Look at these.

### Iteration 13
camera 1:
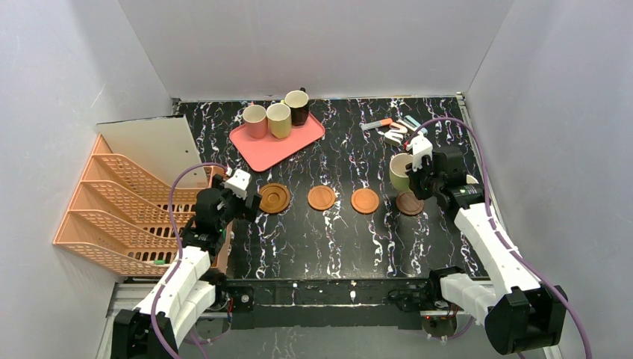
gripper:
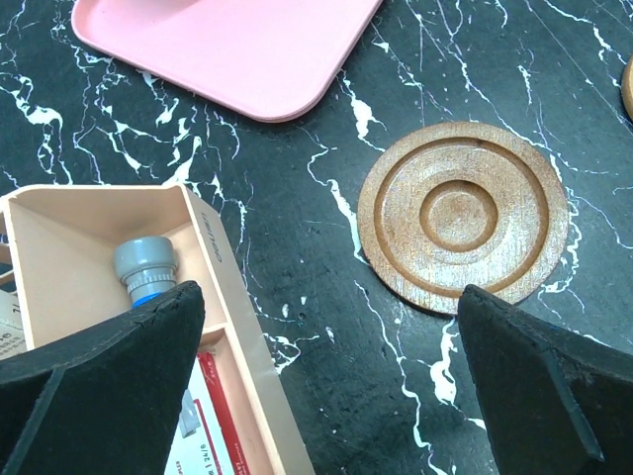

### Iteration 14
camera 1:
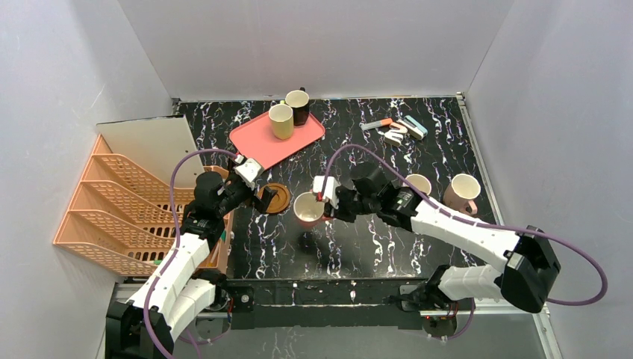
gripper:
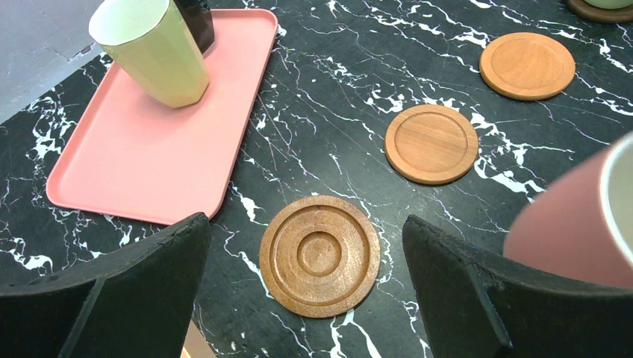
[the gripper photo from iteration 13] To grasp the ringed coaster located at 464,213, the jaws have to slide right.
